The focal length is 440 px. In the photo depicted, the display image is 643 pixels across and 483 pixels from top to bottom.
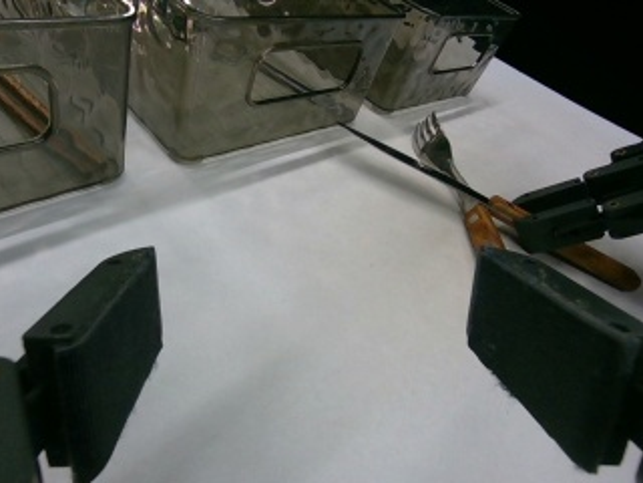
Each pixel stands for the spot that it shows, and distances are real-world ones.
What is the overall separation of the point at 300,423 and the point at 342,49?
0.198m

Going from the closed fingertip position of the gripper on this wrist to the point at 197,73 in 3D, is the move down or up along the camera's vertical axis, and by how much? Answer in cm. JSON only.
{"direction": "up", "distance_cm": 8.2}

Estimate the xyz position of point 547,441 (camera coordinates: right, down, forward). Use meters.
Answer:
(0.090, 0.080, 0.183)

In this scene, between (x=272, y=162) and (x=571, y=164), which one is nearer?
(x=272, y=162)

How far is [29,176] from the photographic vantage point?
0.528 feet

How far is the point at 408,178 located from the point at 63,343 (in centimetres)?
25.6

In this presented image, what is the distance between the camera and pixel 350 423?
157mm

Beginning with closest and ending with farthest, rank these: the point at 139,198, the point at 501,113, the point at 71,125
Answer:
the point at 71,125 < the point at 139,198 < the point at 501,113

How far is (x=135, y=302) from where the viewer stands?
7.9 cm

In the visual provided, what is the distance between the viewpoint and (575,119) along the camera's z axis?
498 millimetres

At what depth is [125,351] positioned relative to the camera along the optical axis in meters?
0.076

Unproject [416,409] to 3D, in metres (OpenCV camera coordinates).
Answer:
(0.036, 0.064, 0.171)

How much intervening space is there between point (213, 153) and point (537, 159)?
0.927 ft

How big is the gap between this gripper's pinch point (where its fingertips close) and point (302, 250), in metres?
0.097

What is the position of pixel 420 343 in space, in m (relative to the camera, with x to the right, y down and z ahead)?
(0.043, 0.044, 0.195)

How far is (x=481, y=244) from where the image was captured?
25.1 cm

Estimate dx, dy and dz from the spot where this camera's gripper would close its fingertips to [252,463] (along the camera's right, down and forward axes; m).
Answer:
(-0.021, 0.062, 0.021)

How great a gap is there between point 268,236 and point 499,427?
0.413 feet

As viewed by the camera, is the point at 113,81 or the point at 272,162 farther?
the point at 272,162

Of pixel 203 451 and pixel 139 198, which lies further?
pixel 139 198

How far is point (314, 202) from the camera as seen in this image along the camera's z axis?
0.239 m

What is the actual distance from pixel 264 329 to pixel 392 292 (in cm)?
6.9

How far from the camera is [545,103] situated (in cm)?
50.7

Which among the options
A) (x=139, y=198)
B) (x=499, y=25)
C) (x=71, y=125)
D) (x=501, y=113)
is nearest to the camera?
(x=71, y=125)

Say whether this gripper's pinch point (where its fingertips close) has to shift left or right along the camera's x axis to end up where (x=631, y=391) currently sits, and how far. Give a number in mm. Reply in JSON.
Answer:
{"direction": "right", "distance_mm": 48}

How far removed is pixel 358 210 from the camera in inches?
9.77

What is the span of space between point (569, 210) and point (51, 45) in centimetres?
25.5
